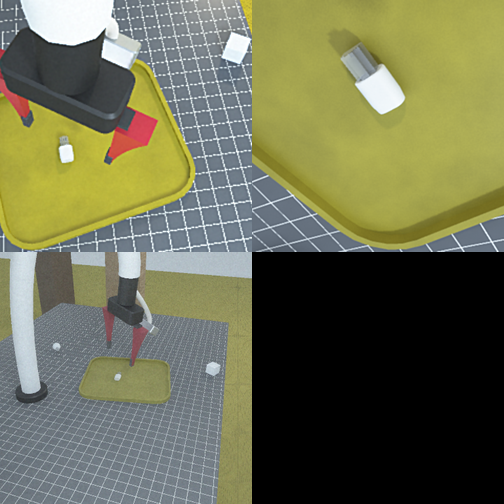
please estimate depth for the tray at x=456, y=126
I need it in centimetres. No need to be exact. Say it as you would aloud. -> Eighteen centimetres
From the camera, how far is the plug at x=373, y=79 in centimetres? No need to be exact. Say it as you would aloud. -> Sixteen centimetres
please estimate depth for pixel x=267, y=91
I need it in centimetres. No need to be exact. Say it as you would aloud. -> Nineteen centimetres
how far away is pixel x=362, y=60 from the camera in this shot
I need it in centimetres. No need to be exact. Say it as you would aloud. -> Sixteen centimetres
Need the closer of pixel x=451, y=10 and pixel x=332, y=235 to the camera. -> Pixel x=451, y=10
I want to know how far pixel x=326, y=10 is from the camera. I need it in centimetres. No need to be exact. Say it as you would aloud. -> Sixteen centimetres
